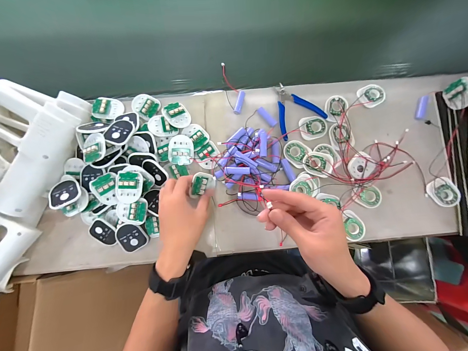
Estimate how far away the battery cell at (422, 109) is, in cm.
42.8
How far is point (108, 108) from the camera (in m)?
0.412
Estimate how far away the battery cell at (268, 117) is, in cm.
42.1
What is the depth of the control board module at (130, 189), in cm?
36.7
